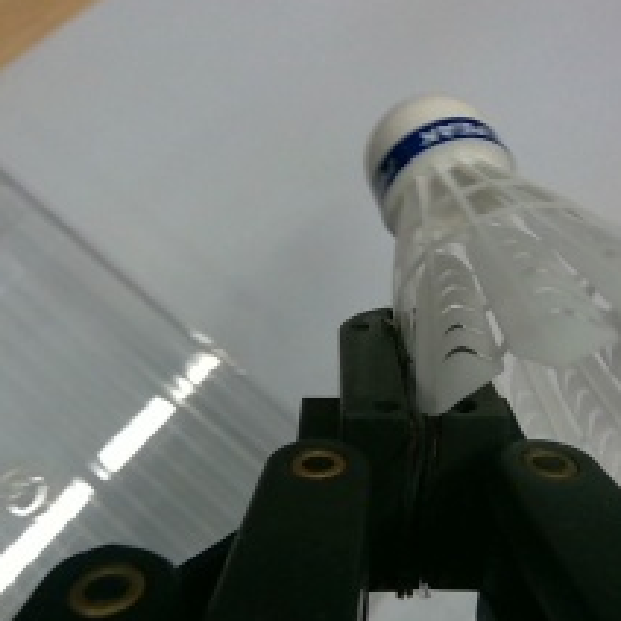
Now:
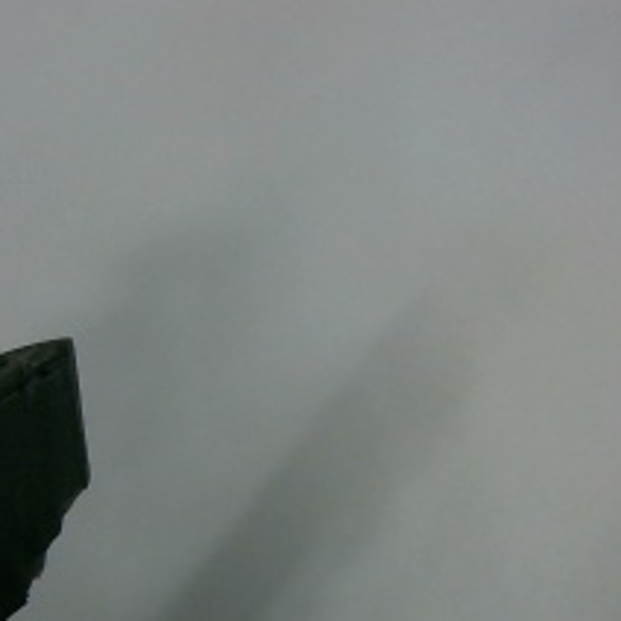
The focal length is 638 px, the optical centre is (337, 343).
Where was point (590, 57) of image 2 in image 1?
out of view
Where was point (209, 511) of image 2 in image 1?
hidden
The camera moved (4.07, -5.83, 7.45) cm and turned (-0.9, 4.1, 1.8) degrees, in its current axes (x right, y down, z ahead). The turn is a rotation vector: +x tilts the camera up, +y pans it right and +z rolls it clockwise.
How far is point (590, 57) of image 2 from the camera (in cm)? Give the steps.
Match in image 1: out of view, so can't triangulate
Estimated depth ~ 29.4 cm
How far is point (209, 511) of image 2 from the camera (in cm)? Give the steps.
Match in image 1: hidden, so can't triangulate
Estimated depth ~ 20.5 cm
